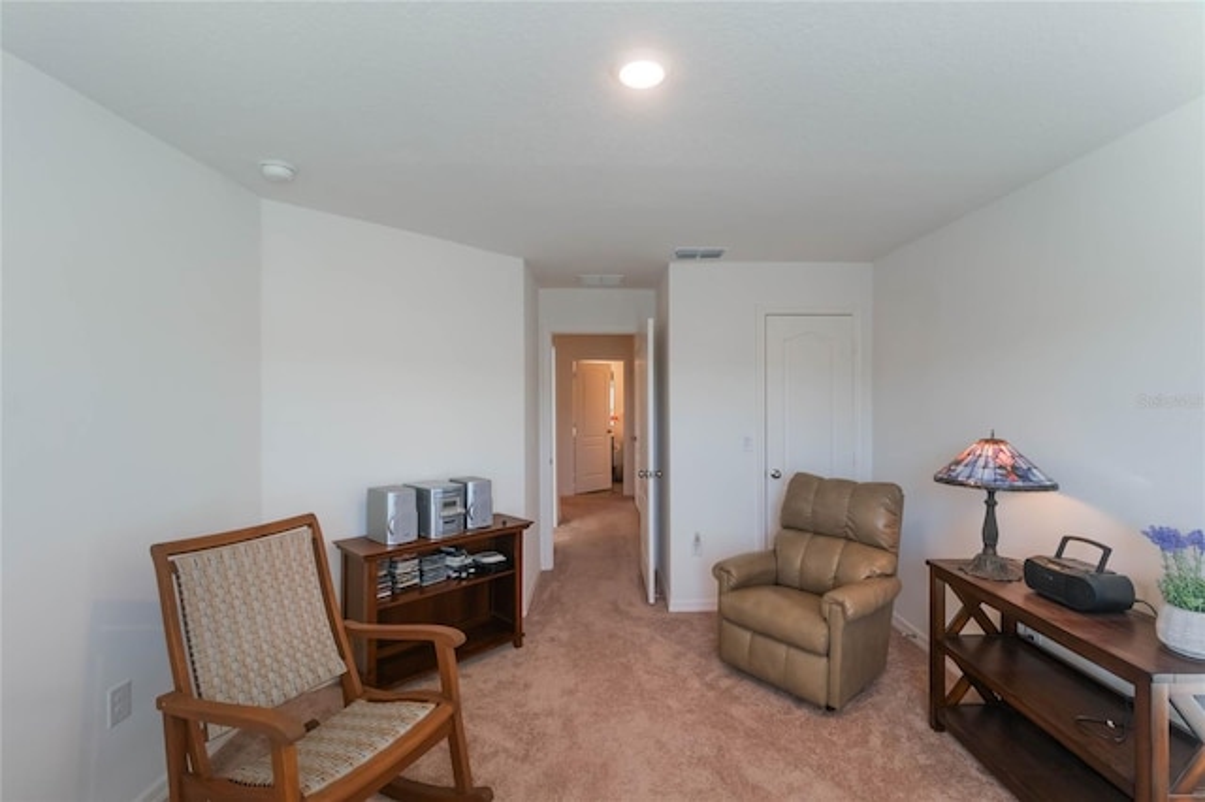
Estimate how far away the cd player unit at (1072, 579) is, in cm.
169.9
